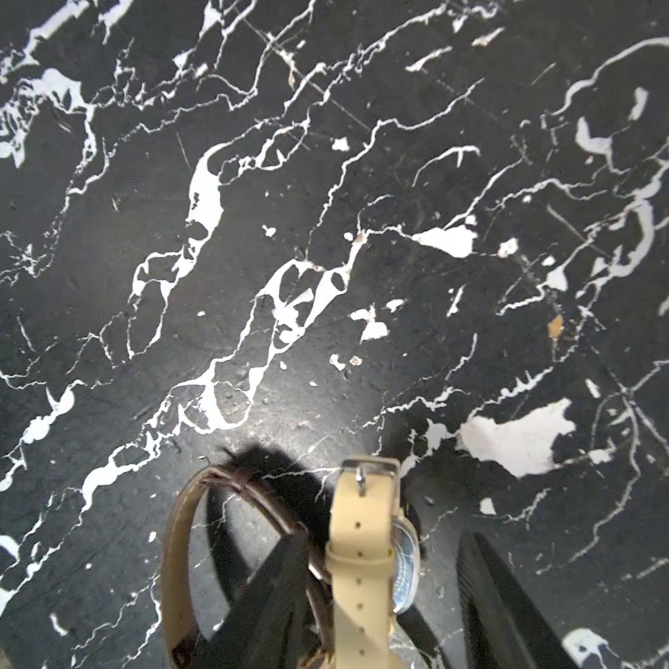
- fingertip offset to the watch located at (x=362, y=578): left 0.6 cm, down 0.1 cm, back 0.6 cm
